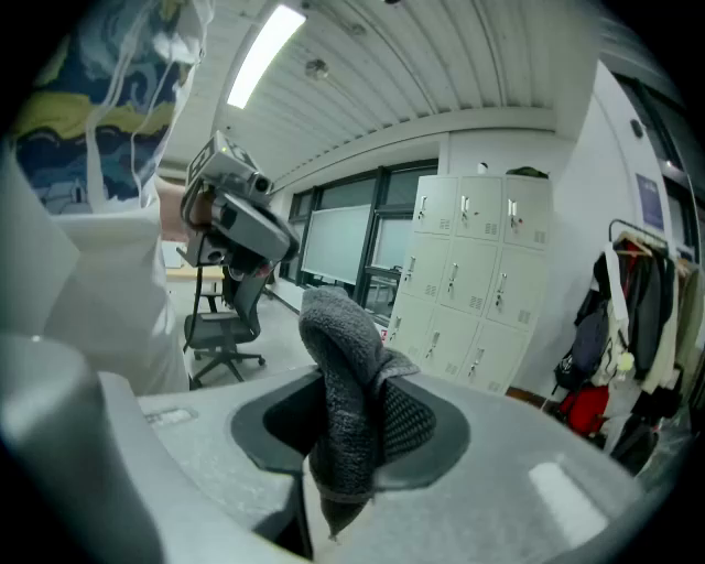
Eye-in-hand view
**Question:** Which is at a greater distance from the camera, the cloth @ (344, 375) or point (371, 251)?
**Answer:** point (371, 251)

**Question:** In this picture, how far from the camera is point (433, 365)? In metres, please.
**Answer:** 0.99

**Question:** distance point (433, 365) and the cloth @ (344, 375)
In metres, please.
**Answer:** 1.17

